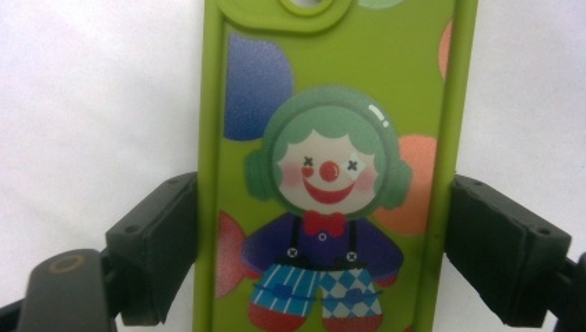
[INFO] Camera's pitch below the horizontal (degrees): 83
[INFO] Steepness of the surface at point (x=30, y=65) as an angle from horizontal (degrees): 0
